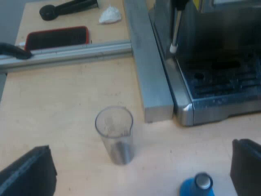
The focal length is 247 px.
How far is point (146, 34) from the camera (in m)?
0.53
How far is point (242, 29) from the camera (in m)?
0.46
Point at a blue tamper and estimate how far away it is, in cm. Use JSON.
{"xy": [198, 185], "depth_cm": 32.3}
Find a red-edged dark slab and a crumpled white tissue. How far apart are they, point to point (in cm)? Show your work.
Red-edged dark slab: at (57, 38), depth ~ 59.1 cm
Crumpled white tissue: at (110, 15), depth ~ 62.8 cm
Gap in the image plane ~ 13.9 cm
Depth gap = 62.8 - 59.1 = 3.7 cm
Straight-line distance = sqrt(gap in the image plane**2 + depth gap**2) = sqrt(13.9**2 + 3.7**2) = 14.4 cm
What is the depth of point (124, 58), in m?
0.56
